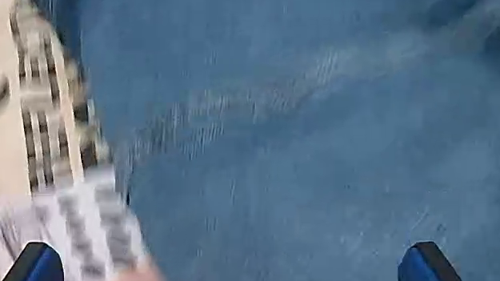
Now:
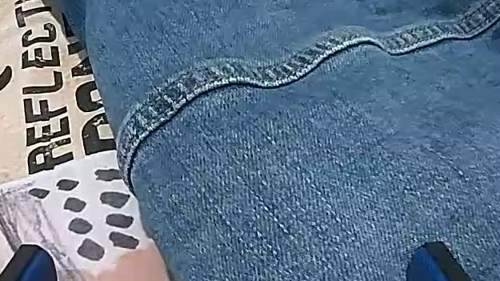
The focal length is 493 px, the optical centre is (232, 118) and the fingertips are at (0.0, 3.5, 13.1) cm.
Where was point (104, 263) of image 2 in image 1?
out of view
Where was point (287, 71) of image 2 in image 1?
[278, 93]
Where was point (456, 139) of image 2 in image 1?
[442, 155]
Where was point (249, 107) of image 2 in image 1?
[240, 129]
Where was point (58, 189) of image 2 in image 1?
[59, 210]
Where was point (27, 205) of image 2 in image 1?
[31, 225]
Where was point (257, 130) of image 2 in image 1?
[248, 151]
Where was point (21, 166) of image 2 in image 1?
[22, 183]
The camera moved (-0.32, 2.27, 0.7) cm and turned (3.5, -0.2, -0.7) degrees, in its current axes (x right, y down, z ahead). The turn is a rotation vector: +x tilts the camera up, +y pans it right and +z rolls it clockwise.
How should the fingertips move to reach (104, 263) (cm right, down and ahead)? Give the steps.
Match in image 1: out of view, so can't triangulate
Depth by eye ~ 17.8 cm
Right of the camera ~ -4.9 cm
Down from the camera ~ 5.6 cm
From the fingertips = (right, down, depth) - fingertips = (-4.9, 5.6, 17.8) - (0.0, 3.5, 13.1) = (-4.9, 2.1, 4.7) cm
Would closing now pinch that exact spot? no
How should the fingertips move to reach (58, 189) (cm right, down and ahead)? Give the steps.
Match in image 1: (59, 210)
Lens distortion: large, but it has little effect on this depth
With the camera's turn undone = (59, 210) rotated by (-3.5, 0.2, 0.7) degrees = (57, 239)
Shift in y = 239 - 189 = 50 px
Pixels from centre = 239 - 118 = 121 px
Depth = (focal length * move down - pixels from centre * move ahead) / shift = (493 * 2.27 - 121 * 0.7) / 50 = (1119.11 - 84.7) / 50 = 1034.41 / 50 = 20.7 cm
Right of the camera ~ -7.7 cm
Down from the camera ~ 3.2 cm
From the fingertips = (right, down, depth) - fingertips = (-7.7, 3.2, 20.7) - (0.0, 3.5, 13.1) = (-7.7, -0.3, 7.6) cm
Would closing now pinch that exact spot? no
